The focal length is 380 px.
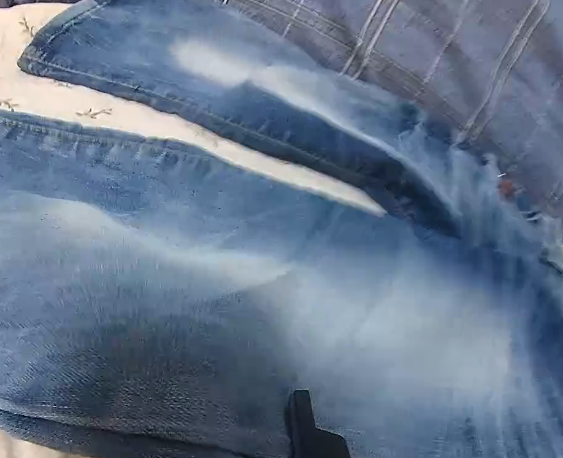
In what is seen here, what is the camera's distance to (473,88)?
0.244 meters

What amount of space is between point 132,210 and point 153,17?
15.4 cm

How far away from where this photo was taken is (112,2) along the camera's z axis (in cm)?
20.3

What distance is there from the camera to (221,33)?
214mm

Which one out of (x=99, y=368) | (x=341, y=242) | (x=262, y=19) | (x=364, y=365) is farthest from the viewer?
(x=262, y=19)

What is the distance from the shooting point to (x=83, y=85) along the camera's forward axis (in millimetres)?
165

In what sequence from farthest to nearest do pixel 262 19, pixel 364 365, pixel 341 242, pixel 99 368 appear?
1. pixel 262 19
2. pixel 341 242
3. pixel 364 365
4. pixel 99 368

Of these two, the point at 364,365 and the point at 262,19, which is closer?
the point at 364,365

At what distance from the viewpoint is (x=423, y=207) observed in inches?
7.46

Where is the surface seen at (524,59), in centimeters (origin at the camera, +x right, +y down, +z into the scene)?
(19.0, -14.5, 23.6)

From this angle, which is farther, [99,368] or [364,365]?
[364,365]

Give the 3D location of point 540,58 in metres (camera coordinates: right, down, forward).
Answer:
(0.207, -0.151, 0.234)

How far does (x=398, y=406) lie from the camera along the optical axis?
0.111 meters

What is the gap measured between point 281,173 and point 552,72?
0.260 m

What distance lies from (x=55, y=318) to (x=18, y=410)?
2.7 centimetres

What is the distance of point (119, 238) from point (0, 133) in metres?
0.081

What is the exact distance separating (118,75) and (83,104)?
2.8 centimetres

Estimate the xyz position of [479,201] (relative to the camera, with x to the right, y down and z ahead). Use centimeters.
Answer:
(12.4, -2.2, 21.7)

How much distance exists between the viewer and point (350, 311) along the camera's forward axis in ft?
0.426

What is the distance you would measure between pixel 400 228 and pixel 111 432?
0.484ft

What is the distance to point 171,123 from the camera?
0.169 metres

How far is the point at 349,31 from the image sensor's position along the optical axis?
232 millimetres
